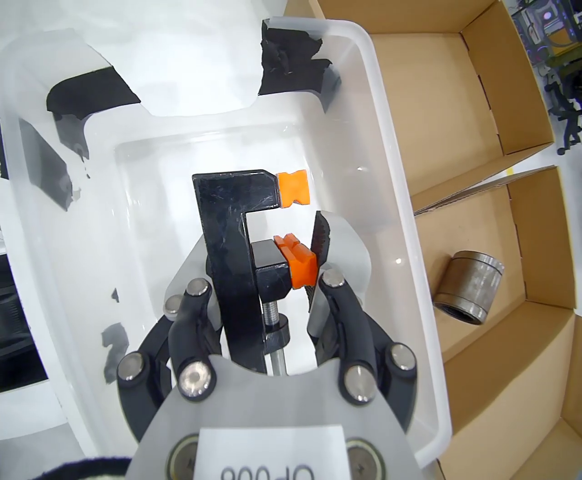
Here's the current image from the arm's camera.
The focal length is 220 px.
[request] How far back from the lens is the spot at pixel (489, 317)?
A) 294 mm B) 459 mm C) 717 mm
[reply] A)
[request] distance camera the spot at pixel (189, 209)
A) 38 mm B) 112 mm C) 193 mm D) 65 mm
[reply] C)
[request] Which sits further from the lens, the spot at pixel (347, 94) or the spot at pixel (325, 321)?
A) the spot at pixel (347, 94) B) the spot at pixel (325, 321)
[reply] A)
[request] Calculate the distance from the spot at pixel (285, 262) to the spot at pixel (489, 317).
A) 255 mm B) 174 mm C) 372 mm
[reply] C)
[request] Can you measure the spot at pixel (325, 321) to the spot at pixel (446, 77)?
A) 382 mm B) 738 mm C) 1427 mm D) 198 mm
[reply] A)
[request] Give the range difference of the spot at pixel (446, 77) relative to the spot at pixel (285, 262).
A) 187 mm B) 372 mm
[reply] A)
